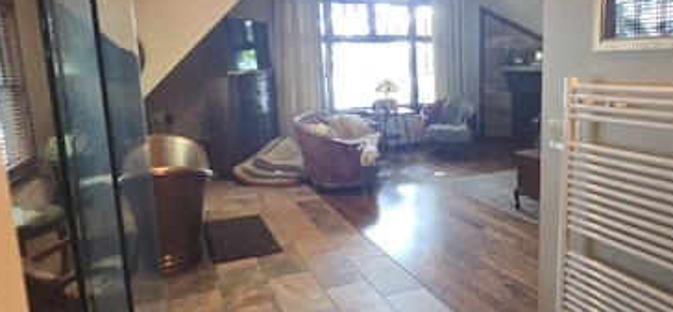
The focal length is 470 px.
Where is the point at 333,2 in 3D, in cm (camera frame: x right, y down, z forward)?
(1, -239, 735)

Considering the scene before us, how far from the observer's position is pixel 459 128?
7319mm

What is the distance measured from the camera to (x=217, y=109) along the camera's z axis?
6.16 m

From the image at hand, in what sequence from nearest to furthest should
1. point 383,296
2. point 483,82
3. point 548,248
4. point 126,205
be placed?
point 126,205
point 548,248
point 383,296
point 483,82

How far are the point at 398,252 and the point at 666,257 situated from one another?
2402 mm

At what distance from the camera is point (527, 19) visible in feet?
23.7

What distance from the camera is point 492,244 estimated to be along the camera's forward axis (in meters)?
3.60

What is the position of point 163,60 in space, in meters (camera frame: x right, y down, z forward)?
(-1.72, -1.00, 5.14)

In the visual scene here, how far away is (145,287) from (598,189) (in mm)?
1520

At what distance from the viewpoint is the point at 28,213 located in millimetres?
599

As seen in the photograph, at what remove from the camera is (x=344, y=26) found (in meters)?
7.50

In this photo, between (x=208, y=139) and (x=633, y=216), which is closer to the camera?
(x=633, y=216)

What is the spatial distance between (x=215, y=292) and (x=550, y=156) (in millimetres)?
2291

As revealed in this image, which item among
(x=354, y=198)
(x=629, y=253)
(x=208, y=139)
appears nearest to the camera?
(x=629, y=253)

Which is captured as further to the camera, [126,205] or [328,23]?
[328,23]

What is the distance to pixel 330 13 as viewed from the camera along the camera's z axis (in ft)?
24.2

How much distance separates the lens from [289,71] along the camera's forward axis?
7.05 m

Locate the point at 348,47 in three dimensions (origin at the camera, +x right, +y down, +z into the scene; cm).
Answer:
(24, -176, 760)

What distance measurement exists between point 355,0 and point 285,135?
2.42 metres

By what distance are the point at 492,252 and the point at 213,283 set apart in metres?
2.00

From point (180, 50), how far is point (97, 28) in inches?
171

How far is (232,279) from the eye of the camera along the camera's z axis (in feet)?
11.0

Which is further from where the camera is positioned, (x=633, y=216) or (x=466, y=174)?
(x=466, y=174)
